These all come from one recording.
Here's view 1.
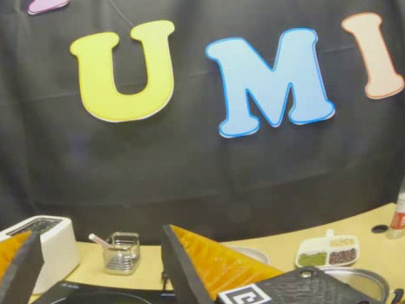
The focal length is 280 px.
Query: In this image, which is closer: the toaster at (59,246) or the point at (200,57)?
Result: The toaster at (59,246).
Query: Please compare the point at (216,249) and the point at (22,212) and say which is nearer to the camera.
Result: The point at (216,249).
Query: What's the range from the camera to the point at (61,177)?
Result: 86.1 centimeters.
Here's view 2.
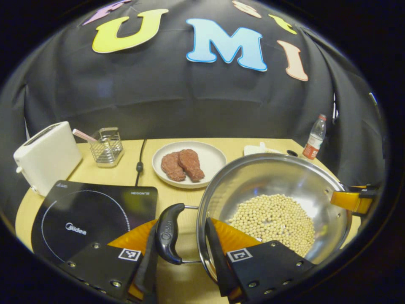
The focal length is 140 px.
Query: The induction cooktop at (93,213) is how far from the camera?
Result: 15.5 centimeters.
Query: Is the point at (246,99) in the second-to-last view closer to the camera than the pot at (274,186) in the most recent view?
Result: No.
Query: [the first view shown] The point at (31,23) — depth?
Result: 80.5 centimeters.
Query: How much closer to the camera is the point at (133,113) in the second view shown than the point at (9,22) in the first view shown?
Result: 31.6 centimeters.
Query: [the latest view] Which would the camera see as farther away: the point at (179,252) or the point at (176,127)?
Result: The point at (176,127).
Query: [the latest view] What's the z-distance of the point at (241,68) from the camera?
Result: 44.5 centimeters.
